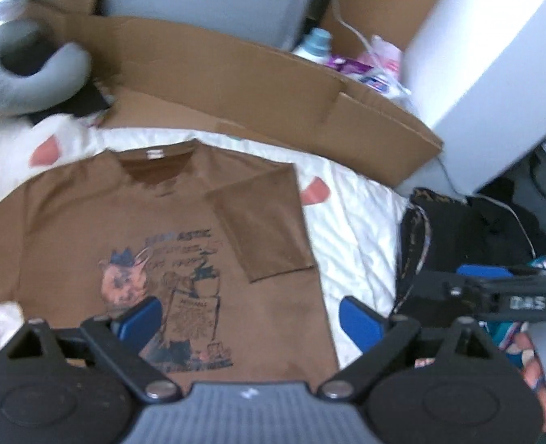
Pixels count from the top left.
Checking: how far is the spot at (277, 64) from my camera right now? Measure in cm.
roughly 49.8 cm

How far into the scene is the spot at (163, 235), counting from the camera? Measure in cm.
roughly 49.2 cm

am i right that the spot at (133, 76) is further from camera than the spot at (468, 87)
yes

Depth of the spot at (503, 262) from the viewer? Measure in cm.
roughly 58.1 cm

